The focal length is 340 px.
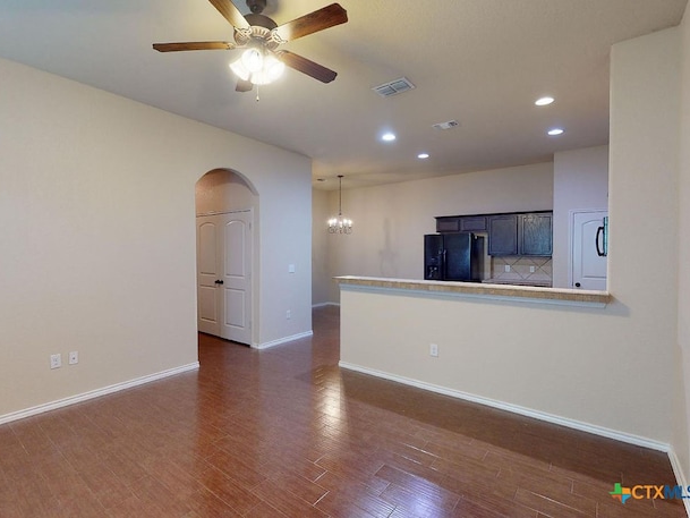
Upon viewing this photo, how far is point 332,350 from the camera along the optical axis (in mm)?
4905

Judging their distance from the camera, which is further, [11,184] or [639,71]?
[11,184]

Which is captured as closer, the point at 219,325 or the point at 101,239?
the point at 101,239

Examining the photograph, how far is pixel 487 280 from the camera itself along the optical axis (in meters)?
6.42

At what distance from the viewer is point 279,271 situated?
206 inches

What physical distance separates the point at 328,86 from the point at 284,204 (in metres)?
2.34

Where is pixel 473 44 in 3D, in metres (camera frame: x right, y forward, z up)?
(0.97, 2.57, 1.62)

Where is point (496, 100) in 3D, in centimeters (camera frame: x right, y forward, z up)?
(158, 353, 165)

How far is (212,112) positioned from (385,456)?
12.4ft

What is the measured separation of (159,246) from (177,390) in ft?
5.11

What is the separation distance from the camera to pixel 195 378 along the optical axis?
3.89m

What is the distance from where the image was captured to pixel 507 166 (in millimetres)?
6255

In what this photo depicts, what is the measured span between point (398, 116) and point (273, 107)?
1.41 m

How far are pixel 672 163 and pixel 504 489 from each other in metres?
2.40

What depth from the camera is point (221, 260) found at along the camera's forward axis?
554 centimetres

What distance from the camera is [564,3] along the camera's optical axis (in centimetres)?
214

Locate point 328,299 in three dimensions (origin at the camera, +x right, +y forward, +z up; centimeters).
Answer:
(-44, 898, -107)

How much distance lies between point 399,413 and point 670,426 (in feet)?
6.33

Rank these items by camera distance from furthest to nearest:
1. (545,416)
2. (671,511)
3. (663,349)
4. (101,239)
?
(101,239)
(545,416)
(663,349)
(671,511)

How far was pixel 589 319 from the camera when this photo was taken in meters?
2.62

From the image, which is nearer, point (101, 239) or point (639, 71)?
point (639, 71)

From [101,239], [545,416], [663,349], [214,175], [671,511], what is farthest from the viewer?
[214,175]

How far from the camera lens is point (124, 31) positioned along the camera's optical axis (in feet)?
8.03
